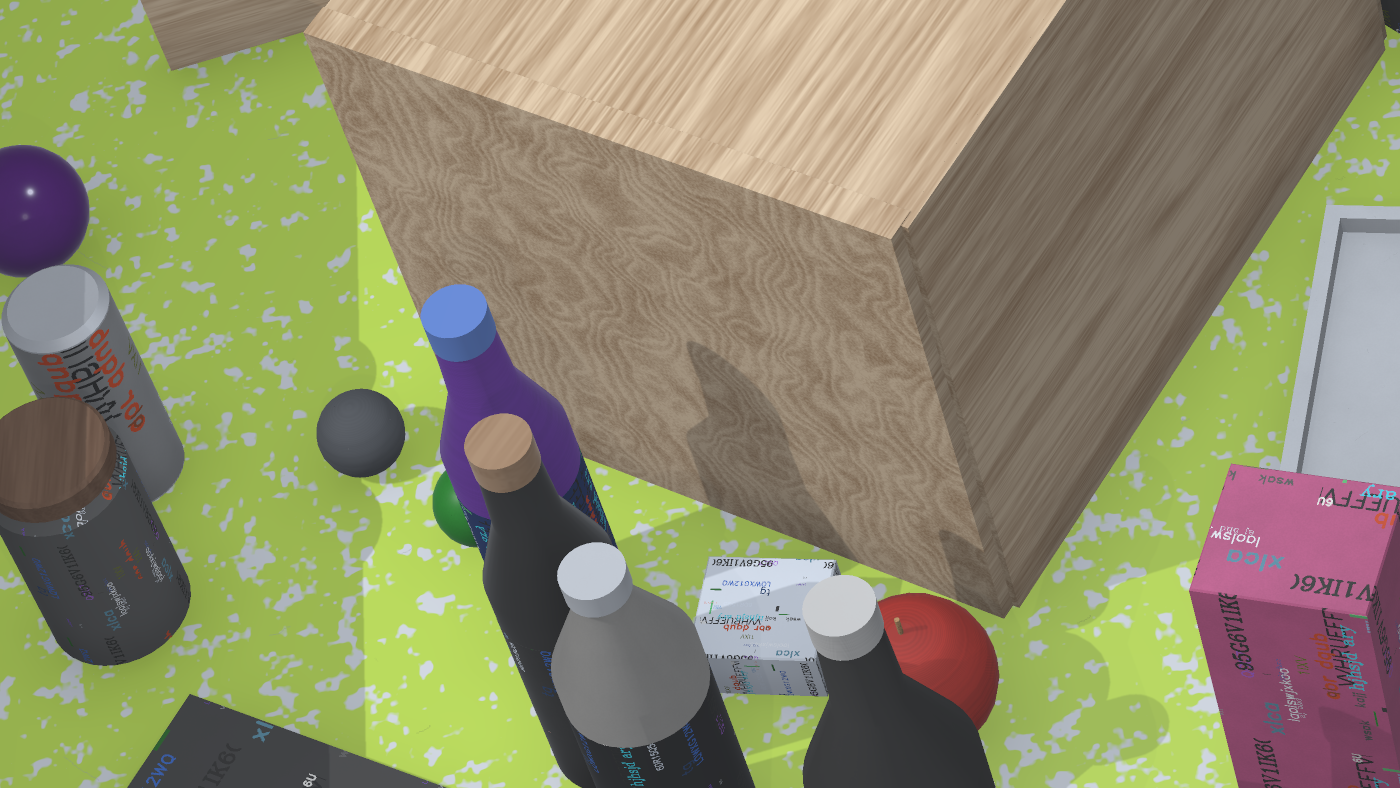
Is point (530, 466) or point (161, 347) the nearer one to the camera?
point (530, 466)

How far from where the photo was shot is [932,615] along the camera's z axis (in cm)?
253.3

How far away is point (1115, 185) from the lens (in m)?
2.552

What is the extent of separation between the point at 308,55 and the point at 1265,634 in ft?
2.543

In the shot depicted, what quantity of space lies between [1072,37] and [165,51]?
626mm

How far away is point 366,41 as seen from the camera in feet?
8.279

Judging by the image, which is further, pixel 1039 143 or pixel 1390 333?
pixel 1390 333

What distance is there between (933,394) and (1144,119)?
0.583 ft

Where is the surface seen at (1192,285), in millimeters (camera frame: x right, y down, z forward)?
(231, -51, 2659)

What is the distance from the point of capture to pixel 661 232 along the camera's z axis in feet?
8.191

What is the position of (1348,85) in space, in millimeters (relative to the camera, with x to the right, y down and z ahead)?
(314, -149, 2740)

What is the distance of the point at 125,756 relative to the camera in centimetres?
266.7

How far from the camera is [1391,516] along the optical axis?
7.634ft

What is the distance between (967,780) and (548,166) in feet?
1.190

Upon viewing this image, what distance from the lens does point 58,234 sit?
9.264ft

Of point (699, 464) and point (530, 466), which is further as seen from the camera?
point (699, 464)

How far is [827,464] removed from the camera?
8.475 ft

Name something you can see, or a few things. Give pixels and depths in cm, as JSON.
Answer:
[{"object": "ball", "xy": [39, 210], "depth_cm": 281.6}, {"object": "can", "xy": [92, 364], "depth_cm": 266.9}]
